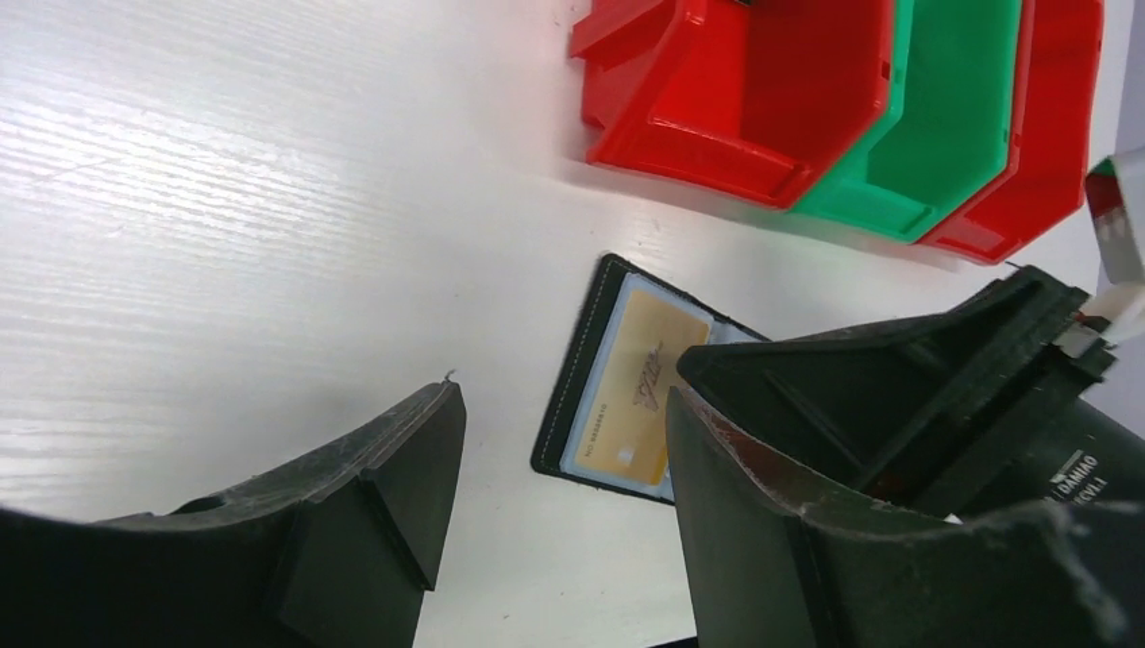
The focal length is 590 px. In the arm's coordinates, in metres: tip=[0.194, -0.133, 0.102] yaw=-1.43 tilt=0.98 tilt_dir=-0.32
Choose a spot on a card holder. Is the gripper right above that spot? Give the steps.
Card holder: pixel (602, 448)
Where the gripper would land: (435, 361)
Gap right in the image ≈ 0.077 m
Gap up in the image ≈ -0.045 m
Image right, in the arm's axes = (cos(yaw), sin(yaw)) = (cos(-1.43), sin(-1.43)) = (0.140, -0.990)
Image up, in the arm's axes = (-sin(yaw), cos(yaw)) = (0.990, 0.140)
Move = gap right × image right + gap up × image up = 0.077 × (0.140, -0.990) + (-0.045) × (0.990, 0.140) = (-0.034, -0.083) m
Target = tip + move = (0.194, -0.133) + (-0.034, -0.083) = (0.160, -0.216) m
Length of the move = √((-0.034)² + (-0.083)²) = 0.090 m
Lined up (within 0.02 m)? 0.090 ≥ 0.02, so no
